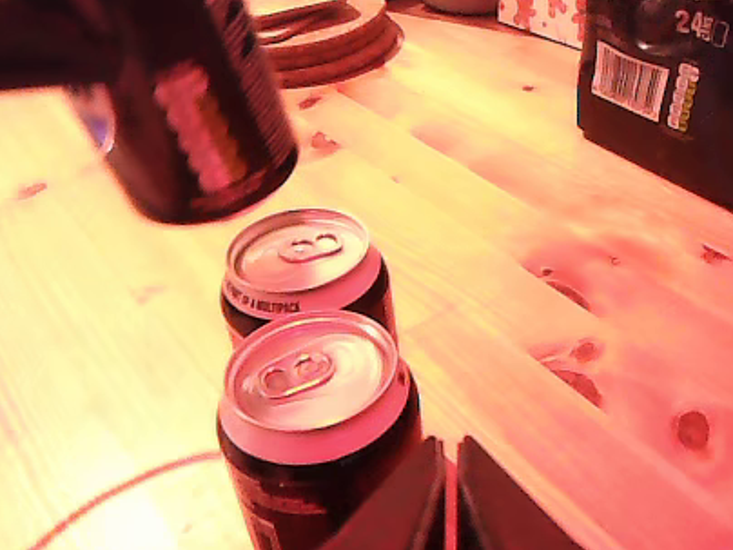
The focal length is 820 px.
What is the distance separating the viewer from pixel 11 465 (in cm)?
39.9

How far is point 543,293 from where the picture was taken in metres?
0.450

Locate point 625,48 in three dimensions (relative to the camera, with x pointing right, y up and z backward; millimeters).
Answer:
(164, 144, -514)

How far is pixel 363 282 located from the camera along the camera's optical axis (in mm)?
299

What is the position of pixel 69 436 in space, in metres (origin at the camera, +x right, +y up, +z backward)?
(-0.142, -0.078, -0.408)

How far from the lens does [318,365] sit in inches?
10.14

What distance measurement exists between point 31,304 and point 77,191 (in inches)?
4.97

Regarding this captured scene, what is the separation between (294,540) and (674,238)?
0.316 m

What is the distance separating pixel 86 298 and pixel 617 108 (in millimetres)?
355

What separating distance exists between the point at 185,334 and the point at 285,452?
0.231m

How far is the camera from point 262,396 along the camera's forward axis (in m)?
0.252

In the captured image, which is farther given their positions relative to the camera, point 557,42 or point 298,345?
point 557,42

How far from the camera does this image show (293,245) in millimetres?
313

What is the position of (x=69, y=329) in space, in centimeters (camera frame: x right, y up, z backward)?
(-16.5, -3.1, -47.6)

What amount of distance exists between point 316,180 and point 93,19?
0.350m

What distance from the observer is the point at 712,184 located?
491mm

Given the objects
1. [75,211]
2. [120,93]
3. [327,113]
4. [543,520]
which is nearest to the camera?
[543,520]

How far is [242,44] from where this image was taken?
0.822 ft

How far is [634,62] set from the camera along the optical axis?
1.679 feet

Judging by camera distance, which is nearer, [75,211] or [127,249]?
[127,249]

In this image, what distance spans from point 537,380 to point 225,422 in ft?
0.626

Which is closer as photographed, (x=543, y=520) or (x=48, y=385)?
(x=543, y=520)

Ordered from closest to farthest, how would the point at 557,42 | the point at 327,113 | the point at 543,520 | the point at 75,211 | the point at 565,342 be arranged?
the point at 543,520, the point at 565,342, the point at 75,211, the point at 327,113, the point at 557,42
